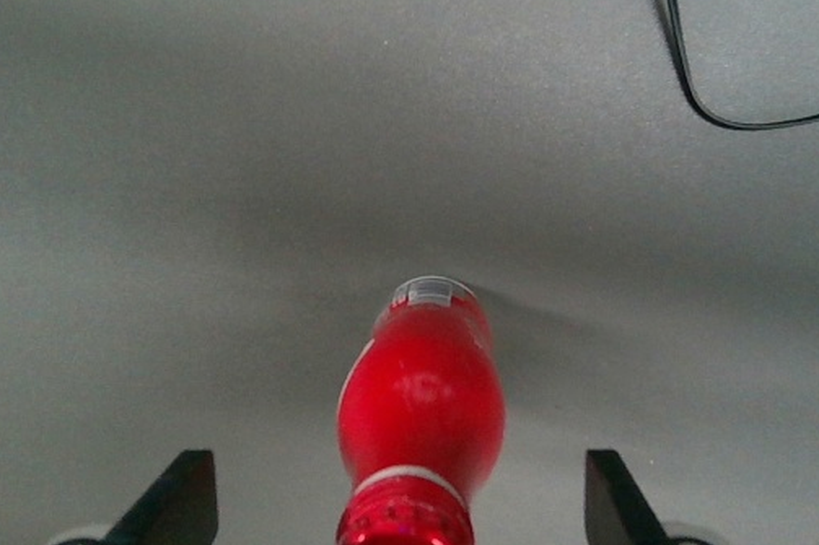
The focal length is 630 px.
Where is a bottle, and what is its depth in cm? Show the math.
Pixel: (422, 401)
Edge pixels: (342, 454), (495, 459)
Apparent span = √((495 - 342)² + (459 - 454)²) = 153 px
Actual span ≈ 4.1 cm
Distance = focal length · actual span / apparent span = 630 · 4.1 / 153 = 16.9 cm
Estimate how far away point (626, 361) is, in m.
0.297
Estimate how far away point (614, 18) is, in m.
0.278
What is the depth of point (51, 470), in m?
0.311
